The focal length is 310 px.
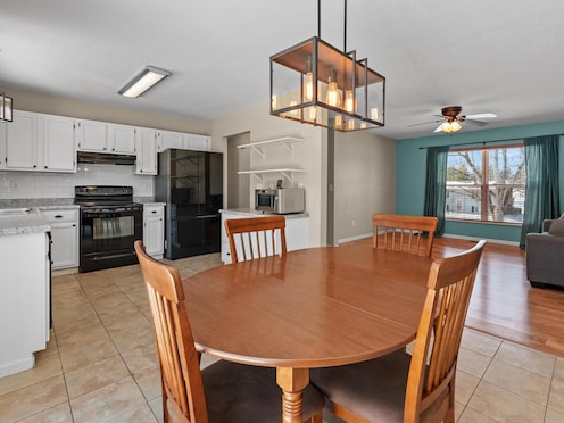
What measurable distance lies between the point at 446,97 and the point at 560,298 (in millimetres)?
2796

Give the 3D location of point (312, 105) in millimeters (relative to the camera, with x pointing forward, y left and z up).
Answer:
(1314, -133, 462)

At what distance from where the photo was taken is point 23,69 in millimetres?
3450

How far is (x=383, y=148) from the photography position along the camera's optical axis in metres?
7.50

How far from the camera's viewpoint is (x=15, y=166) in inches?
160

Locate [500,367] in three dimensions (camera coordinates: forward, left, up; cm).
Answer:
(203, -146, -103)

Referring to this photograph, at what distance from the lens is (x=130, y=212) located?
15.0 ft

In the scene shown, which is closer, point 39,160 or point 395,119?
point 39,160

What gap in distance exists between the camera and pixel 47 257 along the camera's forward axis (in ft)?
7.63

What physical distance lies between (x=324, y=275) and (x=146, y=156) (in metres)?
4.45

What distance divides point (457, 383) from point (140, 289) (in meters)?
3.18

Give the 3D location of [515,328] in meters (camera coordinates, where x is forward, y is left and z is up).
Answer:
(2.58, -1.99, -0.99)

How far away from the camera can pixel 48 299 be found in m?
2.33

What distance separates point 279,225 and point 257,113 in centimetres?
305

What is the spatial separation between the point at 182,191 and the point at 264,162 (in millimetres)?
1401

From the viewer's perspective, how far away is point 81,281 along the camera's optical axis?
3934mm

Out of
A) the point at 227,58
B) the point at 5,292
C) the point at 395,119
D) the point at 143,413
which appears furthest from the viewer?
the point at 395,119

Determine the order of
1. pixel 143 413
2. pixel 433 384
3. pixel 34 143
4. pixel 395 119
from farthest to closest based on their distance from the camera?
1. pixel 395 119
2. pixel 34 143
3. pixel 143 413
4. pixel 433 384

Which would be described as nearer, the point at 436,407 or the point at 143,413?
the point at 436,407

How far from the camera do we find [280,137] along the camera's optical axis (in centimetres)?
434

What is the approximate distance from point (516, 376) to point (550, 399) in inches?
8.6

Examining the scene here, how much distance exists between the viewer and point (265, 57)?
2.99m

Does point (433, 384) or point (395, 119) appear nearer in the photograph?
point (433, 384)
